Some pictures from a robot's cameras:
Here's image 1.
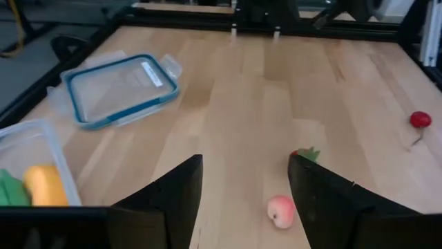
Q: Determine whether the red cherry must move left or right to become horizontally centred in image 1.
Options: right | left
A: left
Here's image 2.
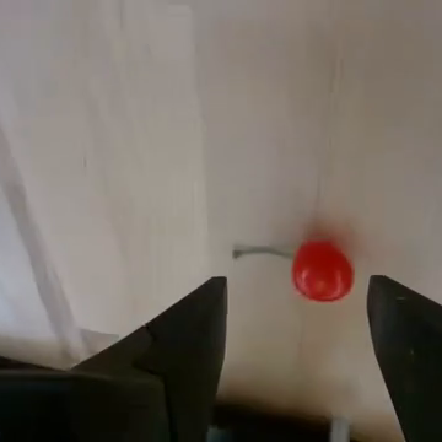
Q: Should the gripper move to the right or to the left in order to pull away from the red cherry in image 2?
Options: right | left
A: left
